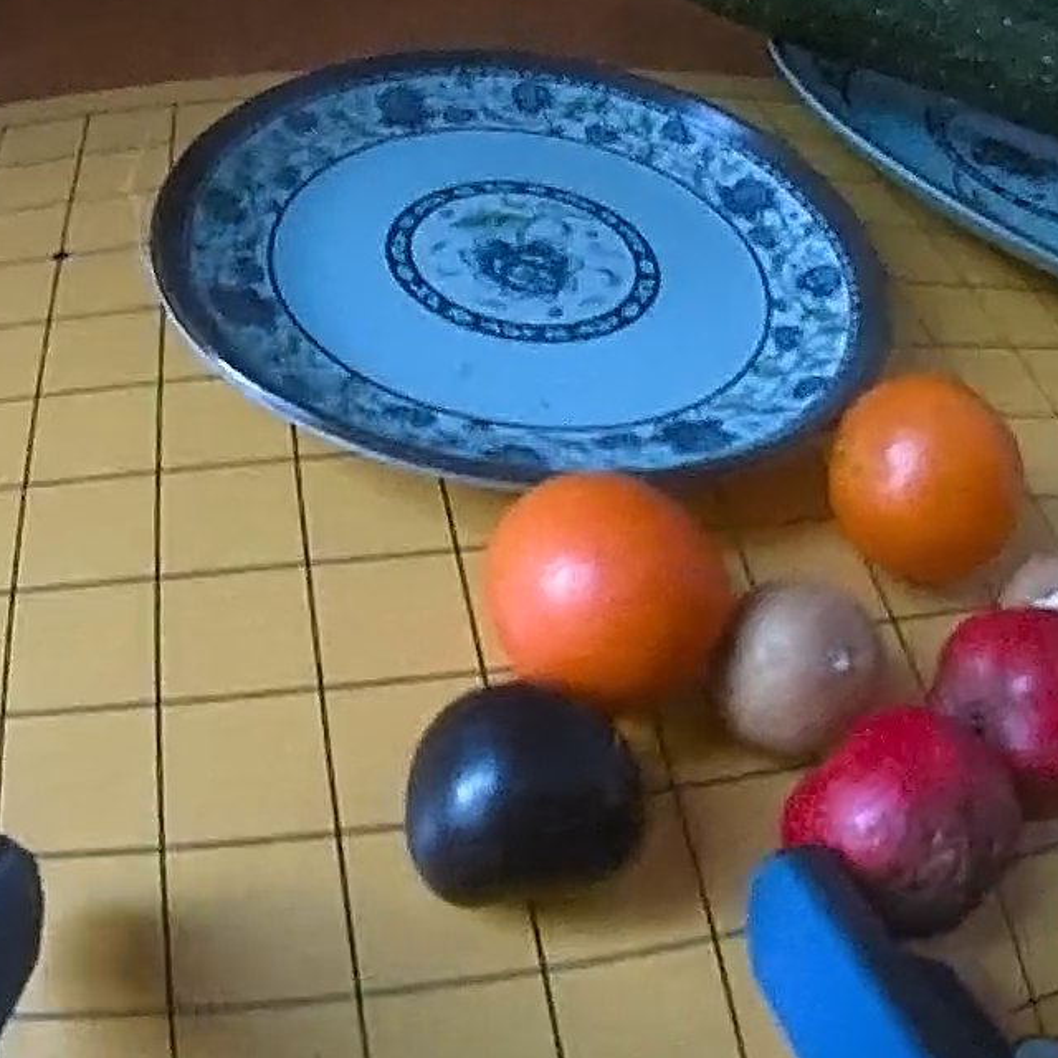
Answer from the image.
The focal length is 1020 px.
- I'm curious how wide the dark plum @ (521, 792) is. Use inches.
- roughly 1.1 in
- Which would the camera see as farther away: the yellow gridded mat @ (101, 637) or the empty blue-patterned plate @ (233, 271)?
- the empty blue-patterned plate
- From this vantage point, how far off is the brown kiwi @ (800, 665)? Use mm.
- roughly 123 mm
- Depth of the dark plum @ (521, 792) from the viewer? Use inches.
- roughly 4.3 in
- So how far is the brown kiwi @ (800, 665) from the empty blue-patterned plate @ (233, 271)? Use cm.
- roughly 12.8 cm
